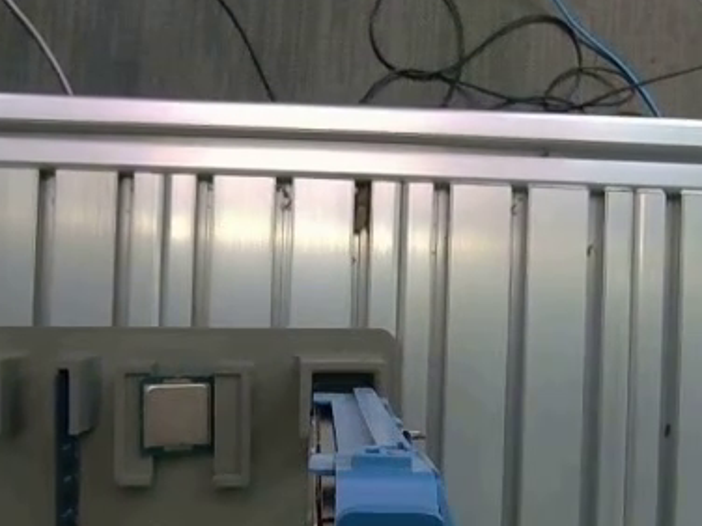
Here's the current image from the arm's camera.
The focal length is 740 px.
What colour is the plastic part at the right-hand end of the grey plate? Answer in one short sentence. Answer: The plastic part is blue.
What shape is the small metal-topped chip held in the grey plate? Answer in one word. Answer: Square
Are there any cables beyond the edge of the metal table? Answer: Yes, several cables.
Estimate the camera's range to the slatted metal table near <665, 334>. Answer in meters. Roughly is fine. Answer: 0.4
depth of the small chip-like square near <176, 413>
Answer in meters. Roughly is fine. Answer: 0.3
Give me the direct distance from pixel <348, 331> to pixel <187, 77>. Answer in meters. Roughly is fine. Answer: 1.0
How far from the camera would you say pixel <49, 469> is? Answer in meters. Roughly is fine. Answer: 0.4
